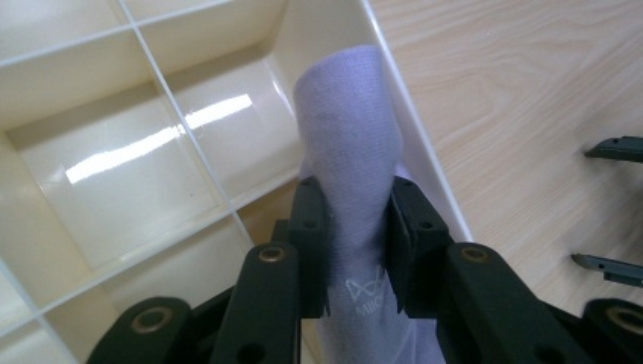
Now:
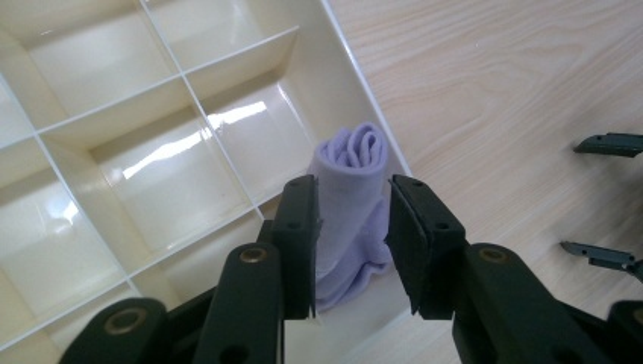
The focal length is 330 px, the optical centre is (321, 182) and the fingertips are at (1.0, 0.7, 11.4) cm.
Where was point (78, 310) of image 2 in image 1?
out of view
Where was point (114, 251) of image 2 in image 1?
[21, 279]
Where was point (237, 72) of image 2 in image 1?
[213, 38]
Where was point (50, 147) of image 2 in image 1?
out of view
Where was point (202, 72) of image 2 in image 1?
[161, 27]
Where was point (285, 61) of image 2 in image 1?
[274, 33]
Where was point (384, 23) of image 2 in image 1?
[388, 1]
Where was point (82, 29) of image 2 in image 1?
out of view
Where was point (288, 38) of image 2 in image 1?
[278, 1]
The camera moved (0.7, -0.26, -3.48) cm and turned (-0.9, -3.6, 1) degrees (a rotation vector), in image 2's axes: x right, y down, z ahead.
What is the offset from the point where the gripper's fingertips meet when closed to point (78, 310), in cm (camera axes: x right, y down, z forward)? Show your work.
Same point in image 1: out of view, so can't triangulate
Depth by eye ≈ 16.0 cm
Right of the camera ≈ -12.0 cm
Down from the camera ≈ 6.3 cm
From the fingertips = (right, down, depth) − fingertips = (-12.0, 6.3, 16.0) − (1.0, 0.7, 11.4) = (-13.0, 5.6, 4.6) cm
Between the fingers? no
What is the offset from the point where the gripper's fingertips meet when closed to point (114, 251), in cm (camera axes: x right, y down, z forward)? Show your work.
Same point in image 1: (21, 279)
Lens distortion: small
Without the rotation = (21, 279) rotated by (0.9, 3.6, -1) degrees = (60, 273)
Disparity in x = 60 − 114 = -54 px
Pixels from centre = 60 − 321 = -261 px
Depth = (focal length × move right − pixels from centre × move ahead) / disparity = (330 × 0.7 − (-261) × (-3.48)) / (-54) = (231 − 908.28) / (-54) = -677.28 / (-54) = 12.5 cm
Right of the camera = (x − centre x) × depth / focal length = (114 − 321) × 12.5 / 330 = -7.8 cm
Down from the camera = (y − centre y) × depth / focal length = (251 − 182) × 12.5 / 330 = 2.6 cm
From the fingertips = (right, down, depth) − fingertips = (-7.8, 2.6, 12.5) − (1.0, 0.7, 11.4) = (-8.8, 1.9, 1.1) cm
Between the fingers? no
